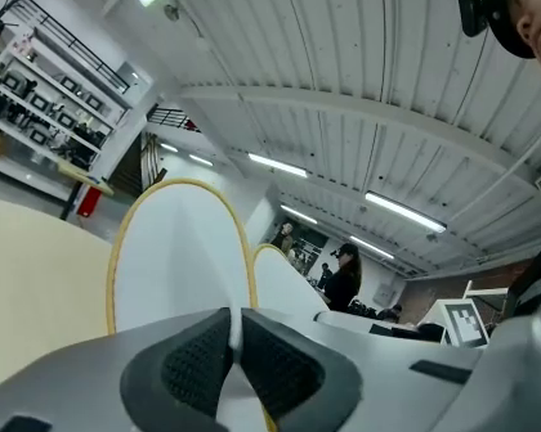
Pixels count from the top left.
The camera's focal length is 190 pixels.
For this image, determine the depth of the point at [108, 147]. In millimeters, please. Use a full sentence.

From where the picture was taken, the point at [108, 147] is about 2451 millimeters away.

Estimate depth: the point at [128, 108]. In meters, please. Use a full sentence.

In camera coordinates, the point at [128, 108] has a depth of 2.453 meters.

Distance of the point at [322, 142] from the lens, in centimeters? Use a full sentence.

The distance between the lens and the point at [322, 142] is 298.8 centimeters.

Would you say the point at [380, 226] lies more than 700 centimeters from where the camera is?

No.

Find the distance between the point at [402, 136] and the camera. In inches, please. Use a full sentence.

The point at [402, 136] sits 80.0 inches from the camera.

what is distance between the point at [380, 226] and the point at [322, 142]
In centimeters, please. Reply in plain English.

Straight-line distance, the point at [380, 226] to the point at [322, 142]: 284.7 centimeters.

